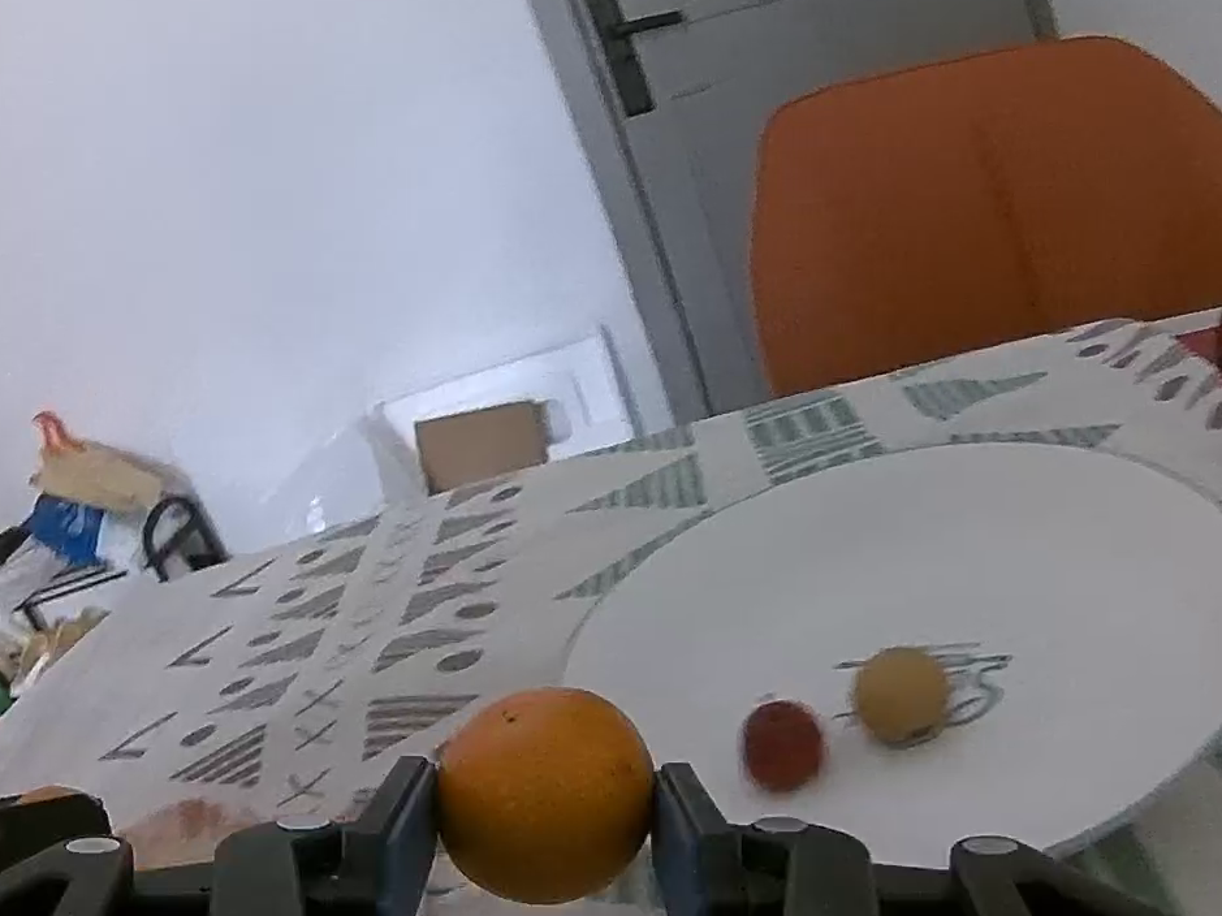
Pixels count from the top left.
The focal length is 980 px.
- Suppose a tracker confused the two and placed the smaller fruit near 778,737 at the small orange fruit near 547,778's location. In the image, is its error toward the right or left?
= left
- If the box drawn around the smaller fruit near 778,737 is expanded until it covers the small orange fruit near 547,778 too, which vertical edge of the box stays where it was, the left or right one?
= right
